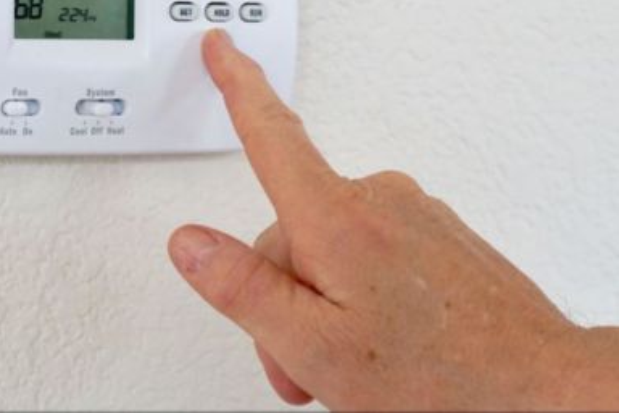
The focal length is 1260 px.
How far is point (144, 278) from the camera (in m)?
0.457
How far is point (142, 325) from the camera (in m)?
0.461
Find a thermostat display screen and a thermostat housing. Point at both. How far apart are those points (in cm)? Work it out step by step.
Thermostat display screen: at (74, 4), depth ~ 41.9 cm
Thermostat housing: at (100, 16), depth ~ 42.2 cm
Offset across the image ~ 0.9 cm
Depth offset = 42.2 - 41.9 = 0.3 cm
Straight-line distance = sqrt(offset across the image**2 + depth offset**2) = sqrt(0.9**2 + 0.3**2) = 0.9 cm
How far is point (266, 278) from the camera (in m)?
0.370
